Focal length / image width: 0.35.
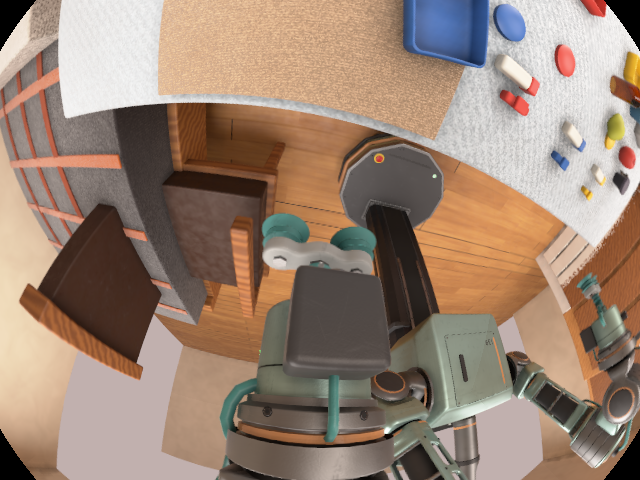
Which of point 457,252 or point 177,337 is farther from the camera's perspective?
point 177,337

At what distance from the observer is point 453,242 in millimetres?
1653

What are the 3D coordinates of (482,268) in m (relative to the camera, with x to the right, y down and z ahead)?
(1.701, 0.298, 1.904)

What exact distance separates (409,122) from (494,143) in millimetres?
163

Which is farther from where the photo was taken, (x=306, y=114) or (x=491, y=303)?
(x=491, y=303)

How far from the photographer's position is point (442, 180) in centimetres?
99.2

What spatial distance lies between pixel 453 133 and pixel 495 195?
154.2cm

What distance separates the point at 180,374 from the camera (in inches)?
157.24

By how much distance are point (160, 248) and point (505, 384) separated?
1.26 m

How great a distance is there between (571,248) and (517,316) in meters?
2.21

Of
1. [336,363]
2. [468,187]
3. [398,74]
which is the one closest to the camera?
[336,363]

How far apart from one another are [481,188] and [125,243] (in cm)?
205.1

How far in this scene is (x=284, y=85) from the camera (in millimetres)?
201

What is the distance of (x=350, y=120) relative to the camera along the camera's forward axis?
0.26m

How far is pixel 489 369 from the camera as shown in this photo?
0.37 metres

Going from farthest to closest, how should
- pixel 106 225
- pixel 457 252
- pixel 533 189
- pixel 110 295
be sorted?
pixel 457 252 > pixel 110 295 > pixel 106 225 > pixel 533 189

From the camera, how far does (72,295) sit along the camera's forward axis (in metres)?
0.37

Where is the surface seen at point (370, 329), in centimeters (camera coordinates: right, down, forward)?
(1.5, 2.7, 6.4)

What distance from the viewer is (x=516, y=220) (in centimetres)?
143.2

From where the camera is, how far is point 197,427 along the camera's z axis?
10.611ft

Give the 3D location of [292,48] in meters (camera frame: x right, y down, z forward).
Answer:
(-0.028, -0.198, 0.171)

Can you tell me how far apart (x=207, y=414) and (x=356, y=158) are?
5726 millimetres

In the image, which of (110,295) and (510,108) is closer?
(510,108)
